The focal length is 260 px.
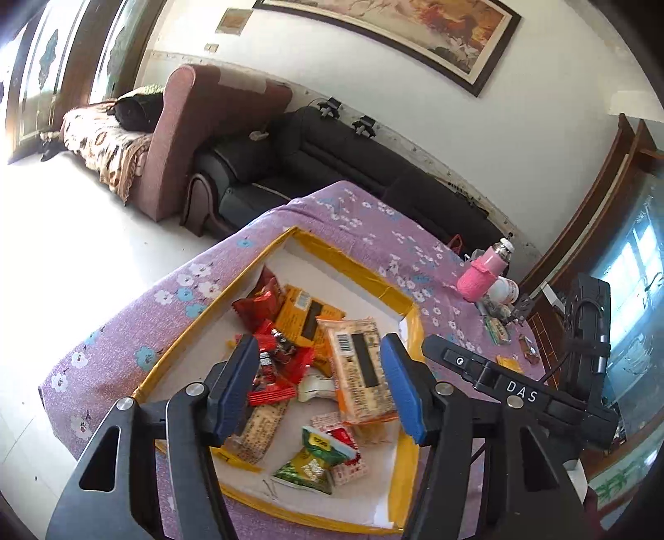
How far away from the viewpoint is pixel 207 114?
1015mm

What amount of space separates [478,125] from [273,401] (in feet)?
6.439

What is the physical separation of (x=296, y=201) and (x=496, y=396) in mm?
487

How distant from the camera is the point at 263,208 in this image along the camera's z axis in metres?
1.169

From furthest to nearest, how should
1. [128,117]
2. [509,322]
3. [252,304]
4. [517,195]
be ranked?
1. [517,195]
2. [128,117]
3. [509,322]
4. [252,304]

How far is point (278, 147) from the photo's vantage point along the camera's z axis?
1.500 m

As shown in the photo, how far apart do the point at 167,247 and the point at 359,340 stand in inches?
51.18

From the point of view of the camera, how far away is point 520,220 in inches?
59.21

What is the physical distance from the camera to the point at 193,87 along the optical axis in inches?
31.56

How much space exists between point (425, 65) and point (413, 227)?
1430 millimetres

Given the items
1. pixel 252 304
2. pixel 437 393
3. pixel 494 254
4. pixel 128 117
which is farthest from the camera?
pixel 128 117

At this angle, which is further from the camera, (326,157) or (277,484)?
(326,157)

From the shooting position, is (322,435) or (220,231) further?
(220,231)

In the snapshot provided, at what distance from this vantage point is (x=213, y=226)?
4.310 feet

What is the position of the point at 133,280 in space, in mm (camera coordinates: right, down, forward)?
(-864, 38, 965)

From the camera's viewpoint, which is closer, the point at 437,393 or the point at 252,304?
the point at 437,393

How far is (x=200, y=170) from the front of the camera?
46.88 inches

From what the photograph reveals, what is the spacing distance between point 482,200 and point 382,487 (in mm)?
1926

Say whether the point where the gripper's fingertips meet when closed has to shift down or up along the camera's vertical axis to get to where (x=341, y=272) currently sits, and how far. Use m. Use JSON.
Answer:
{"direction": "up", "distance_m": 0.034}

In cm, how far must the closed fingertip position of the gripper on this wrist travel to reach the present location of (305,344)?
12.1

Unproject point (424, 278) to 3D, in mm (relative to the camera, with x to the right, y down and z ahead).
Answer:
(223, 13, 510)

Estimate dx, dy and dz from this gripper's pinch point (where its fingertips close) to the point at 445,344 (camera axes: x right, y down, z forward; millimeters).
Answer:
(94, 19, 38)

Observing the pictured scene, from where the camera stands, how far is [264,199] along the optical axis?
122.1 cm

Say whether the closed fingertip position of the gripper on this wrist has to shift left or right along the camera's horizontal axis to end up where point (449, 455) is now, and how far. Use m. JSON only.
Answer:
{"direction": "right", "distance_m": 0.033}

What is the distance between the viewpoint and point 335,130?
1458mm

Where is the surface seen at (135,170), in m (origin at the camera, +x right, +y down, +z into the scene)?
(-1.051, -0.579, 1.099)

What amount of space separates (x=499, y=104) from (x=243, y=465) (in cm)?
213.3
